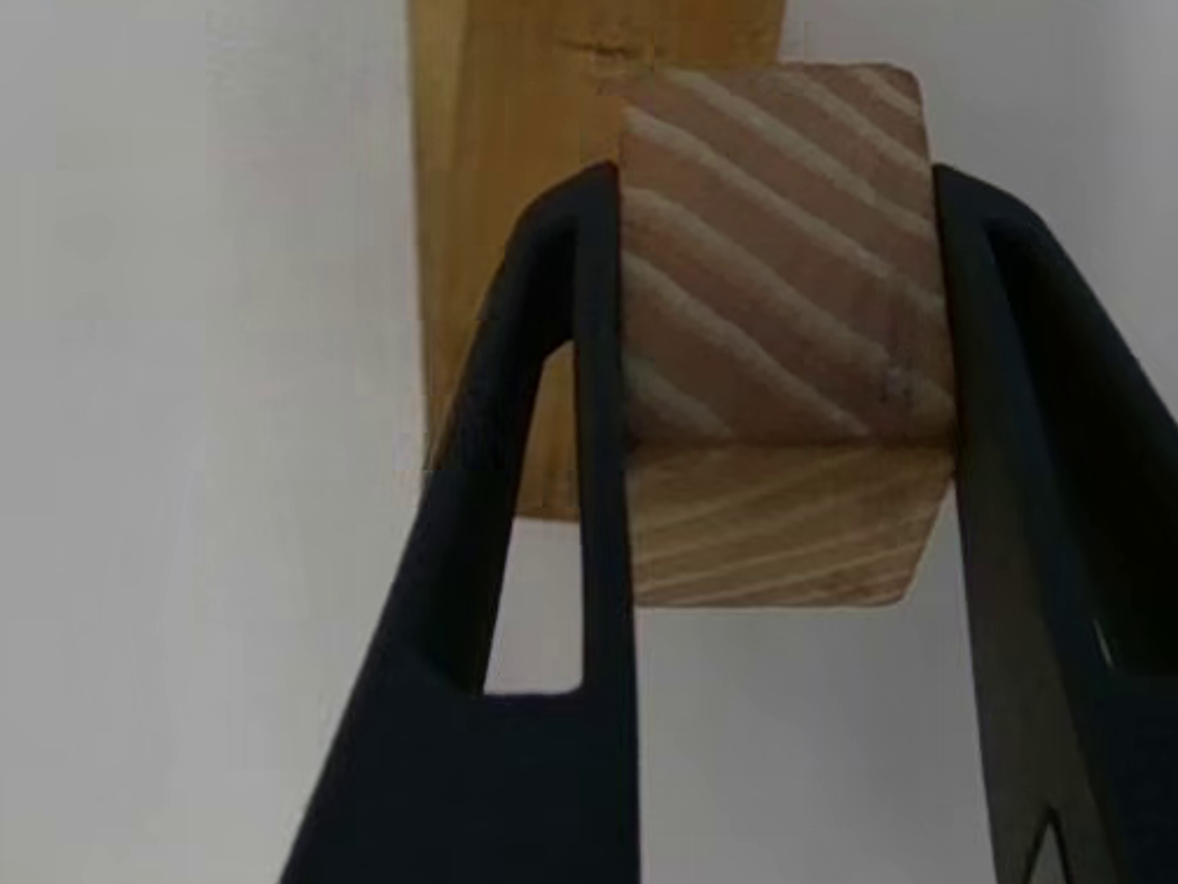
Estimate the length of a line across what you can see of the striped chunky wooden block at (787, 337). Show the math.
Physical size ≈ 4.5 cm
Edges: (776, 64), (799, 606)
Apparent size = sqrt((799 - 776)^2 + (606 - 64)^2) = 542 px
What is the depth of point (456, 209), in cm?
15.1
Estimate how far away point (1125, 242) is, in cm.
19.3
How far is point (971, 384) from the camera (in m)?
0.11
